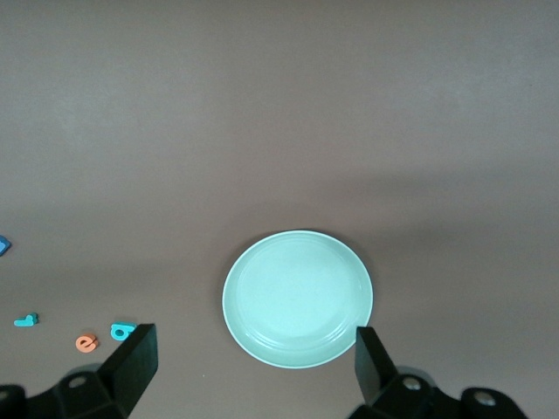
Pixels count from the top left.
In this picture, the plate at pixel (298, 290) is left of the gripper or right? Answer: right
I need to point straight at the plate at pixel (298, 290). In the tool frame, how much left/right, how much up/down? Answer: 3.6 centimetres to the right / 8.3 centimetres down
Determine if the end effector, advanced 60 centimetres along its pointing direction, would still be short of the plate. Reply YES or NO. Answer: NO
